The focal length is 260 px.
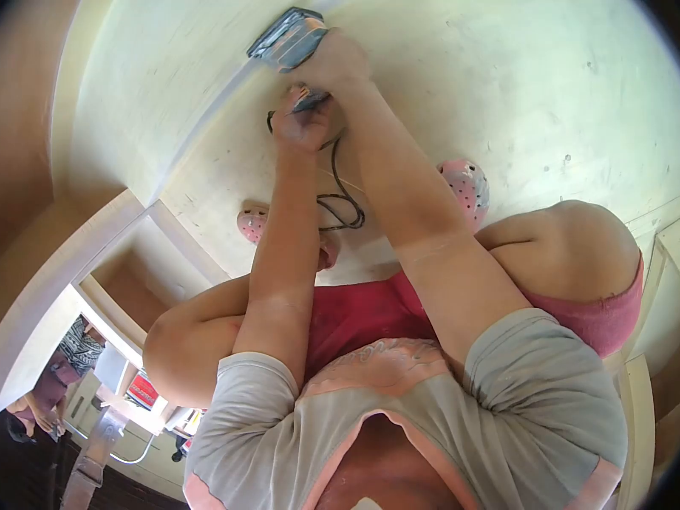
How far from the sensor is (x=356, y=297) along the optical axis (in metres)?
0.402

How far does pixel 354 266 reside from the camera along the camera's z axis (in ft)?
2.025

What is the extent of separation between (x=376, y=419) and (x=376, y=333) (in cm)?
17.4

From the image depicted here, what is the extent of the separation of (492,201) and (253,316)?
0.451 m

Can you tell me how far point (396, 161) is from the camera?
0.780 feet

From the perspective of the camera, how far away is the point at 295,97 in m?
0.334

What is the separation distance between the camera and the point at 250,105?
1.425 ft

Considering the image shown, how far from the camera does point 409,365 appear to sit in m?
0.222

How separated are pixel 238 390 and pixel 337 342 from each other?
6.23 inches

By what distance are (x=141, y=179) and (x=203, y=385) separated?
60.1 centimetres

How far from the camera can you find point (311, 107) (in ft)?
1.171

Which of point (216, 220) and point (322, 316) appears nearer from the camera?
point (322, 316)

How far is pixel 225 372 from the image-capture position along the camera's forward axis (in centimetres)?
24.2

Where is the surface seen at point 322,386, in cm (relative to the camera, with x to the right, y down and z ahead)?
(-1.6, 12.7, 23.0)

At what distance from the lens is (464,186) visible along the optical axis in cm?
38.6

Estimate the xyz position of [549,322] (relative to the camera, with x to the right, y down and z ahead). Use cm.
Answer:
(14.4, 4.5, 13.1)

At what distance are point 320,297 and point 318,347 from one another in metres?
0.101

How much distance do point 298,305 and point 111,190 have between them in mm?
787

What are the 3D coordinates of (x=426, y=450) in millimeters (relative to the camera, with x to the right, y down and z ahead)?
(61, 131, 134)
